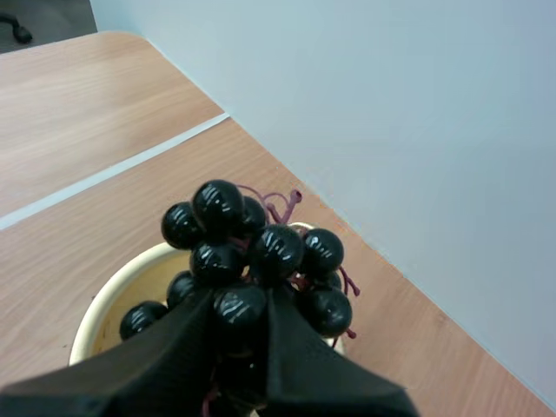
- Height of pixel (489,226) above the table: 12cm.
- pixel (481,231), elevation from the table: 11cm.
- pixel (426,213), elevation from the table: 8cm.
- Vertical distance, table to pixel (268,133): 2cm.
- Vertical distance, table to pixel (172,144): 0cm.
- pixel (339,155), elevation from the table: 7cm.
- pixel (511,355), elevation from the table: 2cm.
